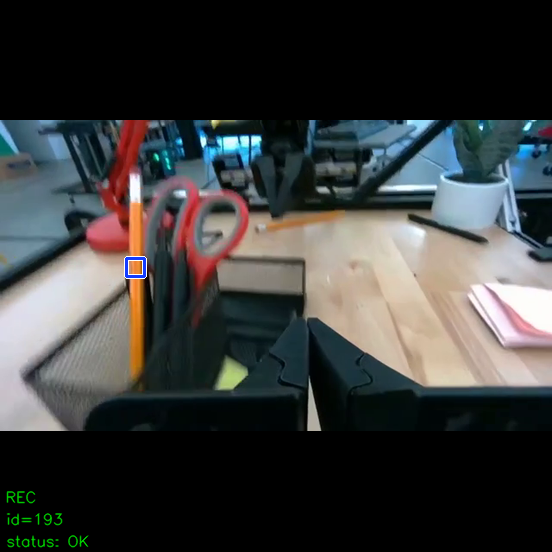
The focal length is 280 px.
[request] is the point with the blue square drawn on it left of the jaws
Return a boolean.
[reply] true
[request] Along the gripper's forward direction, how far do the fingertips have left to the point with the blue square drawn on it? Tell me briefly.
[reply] About 0.064 m.
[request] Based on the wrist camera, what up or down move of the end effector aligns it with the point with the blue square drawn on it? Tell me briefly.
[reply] About 0.004 m up.
